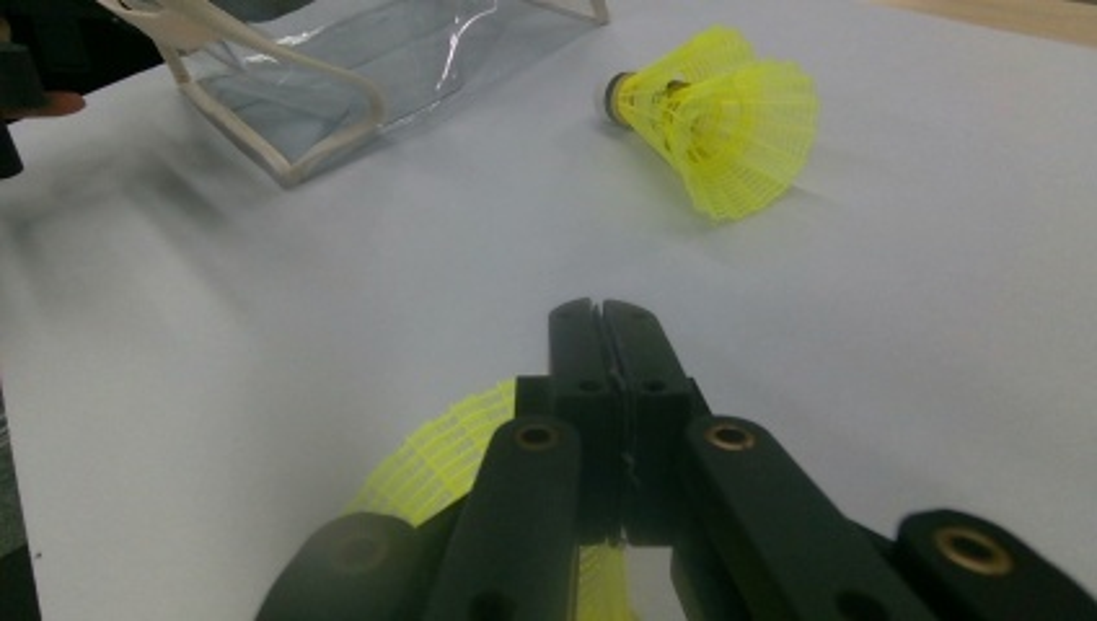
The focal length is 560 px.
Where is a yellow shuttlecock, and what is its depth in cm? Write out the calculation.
Pixel: (720, 107)
Opposite edges: (670, 54), (790, 182)
Size in the image = sqrt((790 - 670)**2 + (182 - 54)**2) = 175 px
True size ~ 7.9 cm
Distance from the camera = focal length * true size / size in the image = 560 * 7.9 / 175 = 25.3 cm
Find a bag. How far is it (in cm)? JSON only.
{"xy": [267, 97], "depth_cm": 38.2}
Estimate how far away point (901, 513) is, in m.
0.158
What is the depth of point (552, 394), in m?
0.084
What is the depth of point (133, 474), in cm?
20.6
